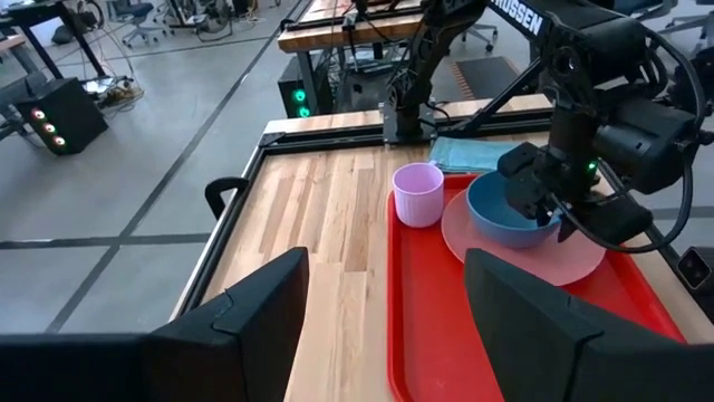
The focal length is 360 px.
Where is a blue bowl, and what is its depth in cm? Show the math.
Pixel: (504, 228)
Endpoints: (469, 187), (541, 242)
Size in pixels = √((541 - 469)² + (242 - 187)²) = 91 px
Real size ≈ 14.1 cm
Depth = focal length × real size / size in pixels = 360 × 14.1 / 91 = 55.8 cm
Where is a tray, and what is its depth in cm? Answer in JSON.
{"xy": [440, 372], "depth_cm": 46.5}
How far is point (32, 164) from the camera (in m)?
2.856
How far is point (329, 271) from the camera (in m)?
0.617
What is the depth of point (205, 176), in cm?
241.0
